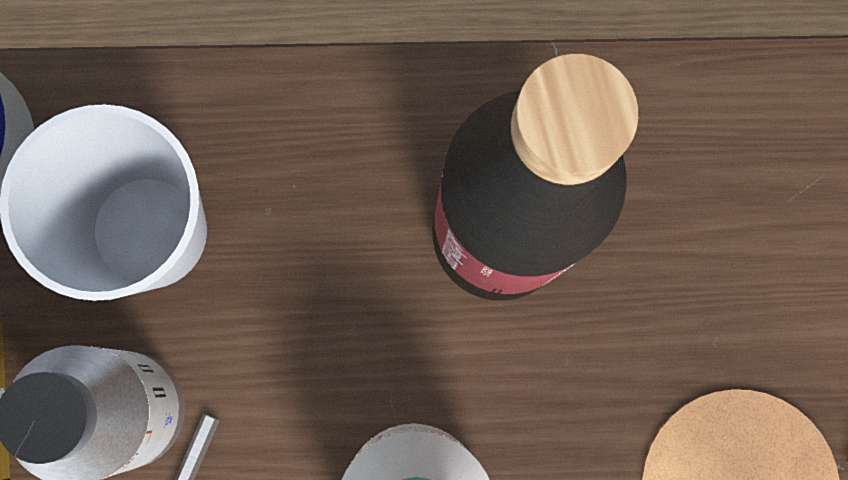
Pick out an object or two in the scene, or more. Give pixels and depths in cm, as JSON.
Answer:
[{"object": "cup", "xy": [103, 204], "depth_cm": 51.1}]

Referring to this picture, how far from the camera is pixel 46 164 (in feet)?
1.476

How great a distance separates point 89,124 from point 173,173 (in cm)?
5.2

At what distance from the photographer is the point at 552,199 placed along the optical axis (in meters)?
0.325

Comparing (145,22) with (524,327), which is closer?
(524,327)

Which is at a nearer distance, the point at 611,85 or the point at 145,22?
the point at 611,85

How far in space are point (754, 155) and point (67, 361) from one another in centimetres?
30.7

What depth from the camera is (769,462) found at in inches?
19.78

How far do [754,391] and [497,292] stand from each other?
0.127 meters

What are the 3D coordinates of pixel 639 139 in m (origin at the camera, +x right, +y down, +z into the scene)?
(0.097, -0.045, 0.523)

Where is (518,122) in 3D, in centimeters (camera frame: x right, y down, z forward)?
(2.3, -2.9, 28.7)

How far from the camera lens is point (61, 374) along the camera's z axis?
39.1cm

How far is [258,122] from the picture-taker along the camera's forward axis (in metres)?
0.521

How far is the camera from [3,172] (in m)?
0.485

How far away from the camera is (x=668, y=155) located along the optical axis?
0.522m

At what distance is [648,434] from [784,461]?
5.9 centimetres

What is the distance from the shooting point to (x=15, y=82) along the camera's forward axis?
0.521m
